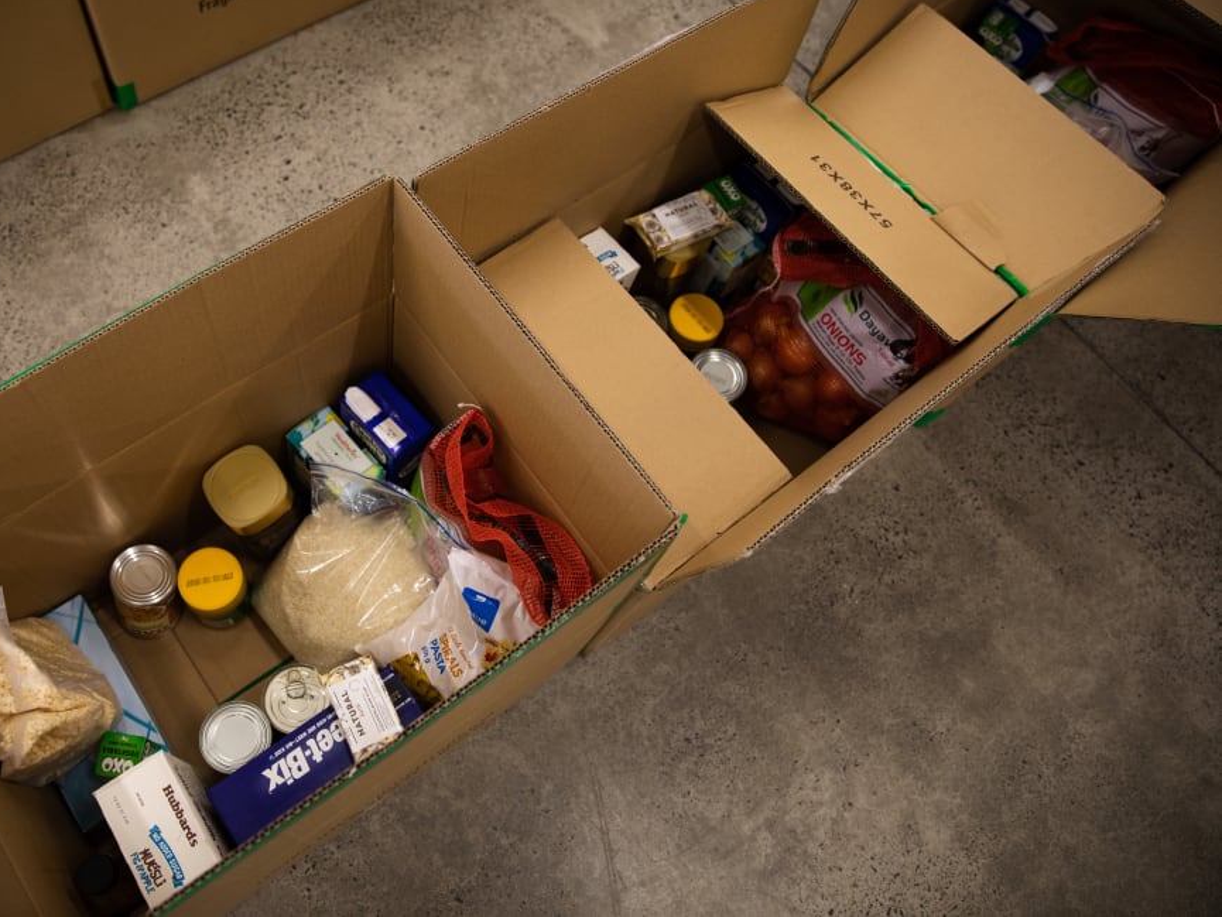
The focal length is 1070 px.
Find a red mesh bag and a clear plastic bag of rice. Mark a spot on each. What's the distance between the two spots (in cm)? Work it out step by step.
Red mesh bag: pixel (502, 519), depth ≈ 113.2 cm
Clear plastic bag of rice: pixel (351, 567), depth ≈ 116.8 cm
Difference in the image plane ≈ 17.3 cm
Depth difference = 116.8 - 113.2 = 3.6 cm
Total distance = √(difference in the image plane² + depth difference²) = √(17.3² + 3.6²) = 17.7 cm
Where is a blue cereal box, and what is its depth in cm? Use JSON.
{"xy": [294, 767], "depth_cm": 105.6}
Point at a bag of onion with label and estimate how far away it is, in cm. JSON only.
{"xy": [827, 336], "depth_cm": 134.1}
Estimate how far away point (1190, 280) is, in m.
1.215
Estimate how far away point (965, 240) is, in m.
1.225
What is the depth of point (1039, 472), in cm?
164.4
